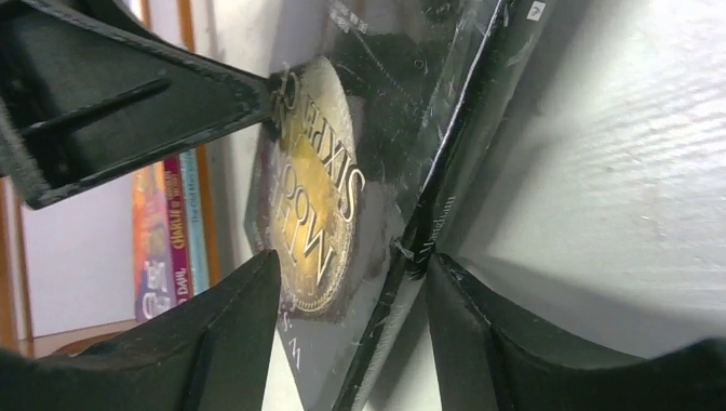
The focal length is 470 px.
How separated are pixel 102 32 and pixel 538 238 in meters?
0.154

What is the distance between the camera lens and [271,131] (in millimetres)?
241

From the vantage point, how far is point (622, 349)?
113mm

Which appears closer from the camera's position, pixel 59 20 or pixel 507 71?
pixel 507 71

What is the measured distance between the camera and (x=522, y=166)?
5.27 inches

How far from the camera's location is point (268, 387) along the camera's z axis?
332 millimetres

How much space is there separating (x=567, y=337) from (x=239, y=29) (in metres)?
0.313

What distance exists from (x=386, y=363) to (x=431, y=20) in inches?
5.59

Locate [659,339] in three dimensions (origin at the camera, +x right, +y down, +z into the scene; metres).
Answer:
(0.067, 0.030, 0.105)

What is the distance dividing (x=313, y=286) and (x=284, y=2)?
14.2 centimetres

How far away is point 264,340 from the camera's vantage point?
0.123 metres

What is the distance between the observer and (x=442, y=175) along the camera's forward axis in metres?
0.124

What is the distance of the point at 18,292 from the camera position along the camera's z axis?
0.355 m

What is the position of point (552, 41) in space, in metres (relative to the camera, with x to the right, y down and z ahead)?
(0.050, -0.043, 0.123)

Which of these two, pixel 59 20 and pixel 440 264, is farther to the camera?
pixel 59 20

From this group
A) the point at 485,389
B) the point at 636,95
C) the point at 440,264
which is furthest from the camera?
the point at 440,264

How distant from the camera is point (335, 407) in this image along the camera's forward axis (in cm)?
17.6

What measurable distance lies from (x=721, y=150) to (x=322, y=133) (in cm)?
12.9

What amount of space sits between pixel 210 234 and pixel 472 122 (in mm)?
287

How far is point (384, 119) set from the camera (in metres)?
0.145

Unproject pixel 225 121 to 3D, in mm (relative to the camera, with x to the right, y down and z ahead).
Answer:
(-51, -31, 172)

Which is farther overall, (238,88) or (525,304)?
(238,88)

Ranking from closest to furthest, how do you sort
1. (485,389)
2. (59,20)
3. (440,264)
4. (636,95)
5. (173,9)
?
1. (485,389)
2. (636,95)
3. (440,264)
4. (59,20)
5. (173,9)
